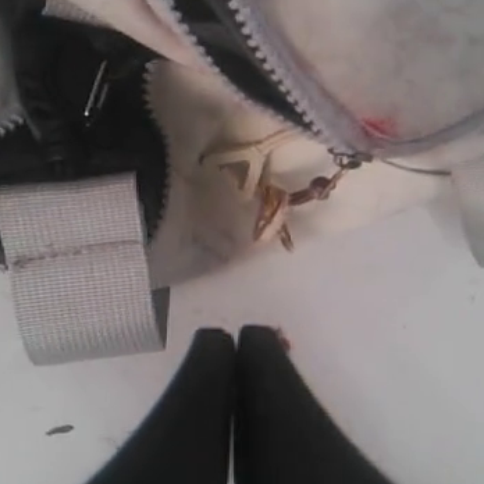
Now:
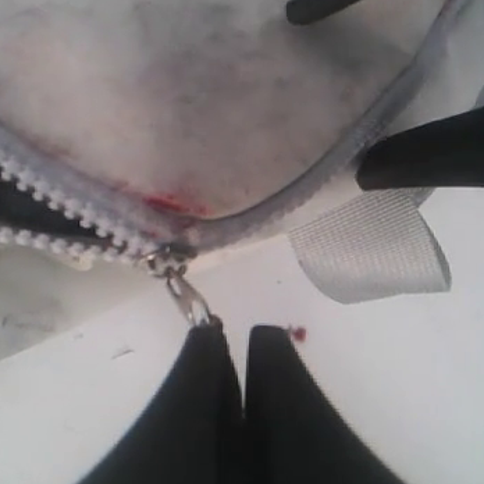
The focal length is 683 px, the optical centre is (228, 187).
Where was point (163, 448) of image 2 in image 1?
on the gripper
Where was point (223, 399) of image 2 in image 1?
on the gripper
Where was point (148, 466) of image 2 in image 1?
on the gripper
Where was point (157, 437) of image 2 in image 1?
on the gripper
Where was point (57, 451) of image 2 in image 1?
hidden
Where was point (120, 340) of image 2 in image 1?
hidden
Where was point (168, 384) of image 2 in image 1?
on the gripper
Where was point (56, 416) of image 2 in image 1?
hidden
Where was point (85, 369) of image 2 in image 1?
hidden
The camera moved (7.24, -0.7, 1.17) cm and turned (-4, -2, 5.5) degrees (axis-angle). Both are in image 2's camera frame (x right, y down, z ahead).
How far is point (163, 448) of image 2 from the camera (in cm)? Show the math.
Match in image 1: it moves with the camera, so can't triangulate
Estimated depth: about 7.8 cm
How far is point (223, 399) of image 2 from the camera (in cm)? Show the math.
Match in image 1: it moves with the camera, so can't triangulate
Estimated depth: about 9.4 cm
